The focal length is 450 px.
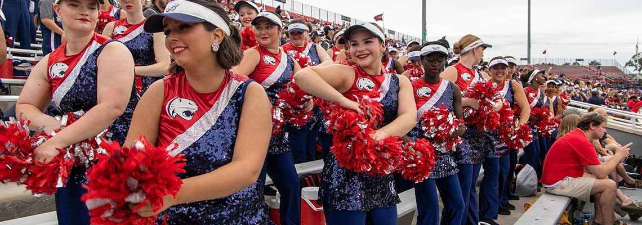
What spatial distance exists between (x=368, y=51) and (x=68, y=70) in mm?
1675

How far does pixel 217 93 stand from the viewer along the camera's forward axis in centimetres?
180

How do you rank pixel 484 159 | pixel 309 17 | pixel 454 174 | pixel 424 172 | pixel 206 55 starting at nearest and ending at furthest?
pixel 206 55 → pixel 424 172 → pixel 454 174 → pixel 484 159 → pixel 309 17

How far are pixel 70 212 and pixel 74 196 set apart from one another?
8 centimetres

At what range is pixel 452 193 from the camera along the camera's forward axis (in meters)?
3.71

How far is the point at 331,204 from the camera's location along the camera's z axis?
269 centimetres

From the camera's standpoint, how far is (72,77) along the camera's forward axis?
7.36ft

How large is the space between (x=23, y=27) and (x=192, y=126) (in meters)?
6.56

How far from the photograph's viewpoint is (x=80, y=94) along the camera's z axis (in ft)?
7.38

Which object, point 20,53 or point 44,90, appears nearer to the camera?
point 44,90

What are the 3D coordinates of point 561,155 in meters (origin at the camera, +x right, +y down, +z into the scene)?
(3.24, 0.58, 6.02)

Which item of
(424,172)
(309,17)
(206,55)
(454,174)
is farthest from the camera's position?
(309,17)

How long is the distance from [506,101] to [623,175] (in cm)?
498

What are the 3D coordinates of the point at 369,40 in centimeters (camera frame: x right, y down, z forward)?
(31, -46, 281)

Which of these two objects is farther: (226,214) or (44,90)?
(44,90)

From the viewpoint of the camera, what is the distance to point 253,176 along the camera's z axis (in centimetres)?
161

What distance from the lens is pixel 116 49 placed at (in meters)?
2.26

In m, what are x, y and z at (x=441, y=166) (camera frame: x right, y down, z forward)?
(0.98, 0.44, 3.63)

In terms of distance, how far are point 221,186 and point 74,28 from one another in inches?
52.6

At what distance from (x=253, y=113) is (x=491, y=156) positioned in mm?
4142

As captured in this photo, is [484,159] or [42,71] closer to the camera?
[42,71]

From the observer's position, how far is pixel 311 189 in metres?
3.74

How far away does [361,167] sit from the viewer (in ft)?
7.94
